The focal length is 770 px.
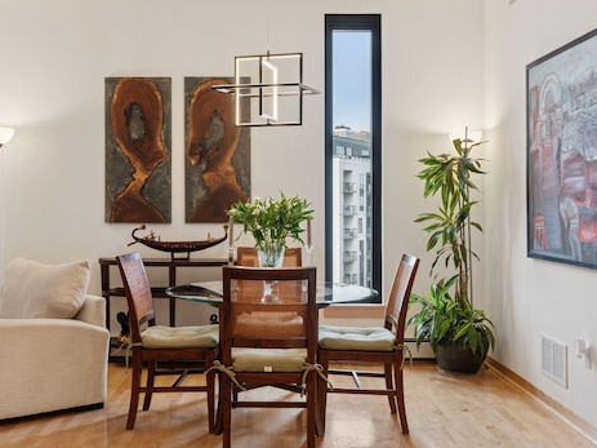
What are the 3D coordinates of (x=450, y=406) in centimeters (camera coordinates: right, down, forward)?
(92, 110, 474)

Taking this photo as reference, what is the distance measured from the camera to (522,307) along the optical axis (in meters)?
5.22

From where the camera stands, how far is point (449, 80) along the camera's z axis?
609 centimetres

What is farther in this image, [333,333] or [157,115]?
[157,115]

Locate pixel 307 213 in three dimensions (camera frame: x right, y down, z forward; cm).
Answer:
(5, -6, 427)

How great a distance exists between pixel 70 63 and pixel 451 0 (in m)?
3.07

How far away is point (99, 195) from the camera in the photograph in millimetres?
6006

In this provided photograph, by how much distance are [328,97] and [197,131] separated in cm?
107

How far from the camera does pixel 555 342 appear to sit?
4625 millimetres

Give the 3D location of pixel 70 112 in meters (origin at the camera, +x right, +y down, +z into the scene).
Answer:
(-1.82, -0.88, 5.99)

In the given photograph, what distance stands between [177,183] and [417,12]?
2.34 m

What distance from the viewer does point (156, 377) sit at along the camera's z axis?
17.8 ft

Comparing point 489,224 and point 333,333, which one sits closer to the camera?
point 333,333

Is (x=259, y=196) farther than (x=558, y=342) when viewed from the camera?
Yes

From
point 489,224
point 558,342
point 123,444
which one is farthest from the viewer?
point 489,224

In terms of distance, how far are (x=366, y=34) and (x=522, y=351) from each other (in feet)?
8.97

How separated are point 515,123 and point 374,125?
1197 mm

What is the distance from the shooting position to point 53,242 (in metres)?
5.98

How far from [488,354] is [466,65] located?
225 centimetres

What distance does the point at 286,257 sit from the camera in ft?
16.4

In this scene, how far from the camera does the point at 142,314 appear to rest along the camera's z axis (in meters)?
4.27

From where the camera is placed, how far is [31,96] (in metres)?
5.95

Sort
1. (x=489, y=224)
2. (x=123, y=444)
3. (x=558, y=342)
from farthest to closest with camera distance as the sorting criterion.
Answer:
(x=489, y=224) → (x=558, y=342) → (x=123, y=444)
